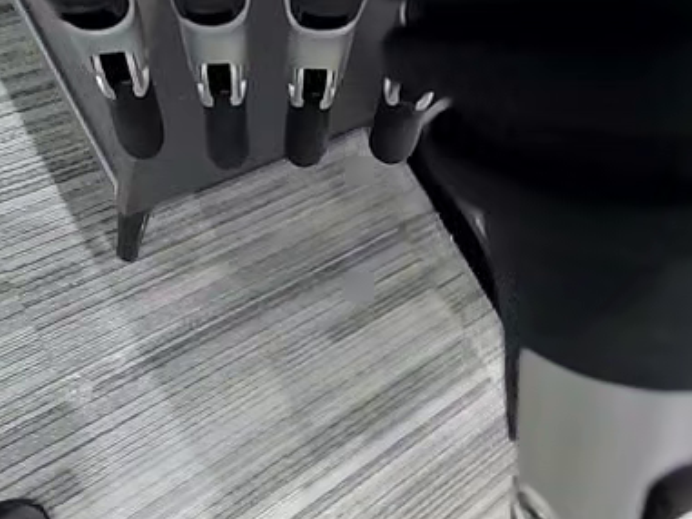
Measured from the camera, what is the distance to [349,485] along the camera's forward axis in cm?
64.3

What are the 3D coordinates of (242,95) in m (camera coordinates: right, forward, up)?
(-0.029, 0.159, 0.046)

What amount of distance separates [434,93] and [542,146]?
1.5cm

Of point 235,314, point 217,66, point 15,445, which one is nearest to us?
point 217,66

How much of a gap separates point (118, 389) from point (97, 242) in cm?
16.4

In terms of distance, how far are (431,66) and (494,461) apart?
2.429ft

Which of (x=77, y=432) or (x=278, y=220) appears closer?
(x=77, y=432)

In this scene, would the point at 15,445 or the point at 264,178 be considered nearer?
the point at 15,445

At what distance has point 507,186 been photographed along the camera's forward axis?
6.9 centimetres

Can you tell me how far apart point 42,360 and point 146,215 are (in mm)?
195

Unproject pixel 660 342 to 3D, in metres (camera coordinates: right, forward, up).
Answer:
(0.039, 0.075, -0.010)

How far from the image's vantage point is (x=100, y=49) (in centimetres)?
12.1

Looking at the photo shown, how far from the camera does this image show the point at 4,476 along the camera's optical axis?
1.673 feet

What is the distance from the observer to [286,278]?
0.691 metres

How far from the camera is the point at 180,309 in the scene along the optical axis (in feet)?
2.049

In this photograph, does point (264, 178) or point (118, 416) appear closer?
point (118, 416)

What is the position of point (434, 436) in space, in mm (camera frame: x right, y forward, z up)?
(109, 707, -219)

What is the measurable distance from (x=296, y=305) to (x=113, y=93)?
55.8 cm

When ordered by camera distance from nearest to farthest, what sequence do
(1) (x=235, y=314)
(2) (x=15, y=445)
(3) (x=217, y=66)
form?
(3) (x=217, y=66)
(2) (x=15, y=445)
(1) (x=235, y=314)

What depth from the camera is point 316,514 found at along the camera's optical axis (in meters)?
0.619

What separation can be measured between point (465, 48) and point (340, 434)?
638mm

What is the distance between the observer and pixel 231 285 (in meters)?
0.658

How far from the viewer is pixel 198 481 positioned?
578mm
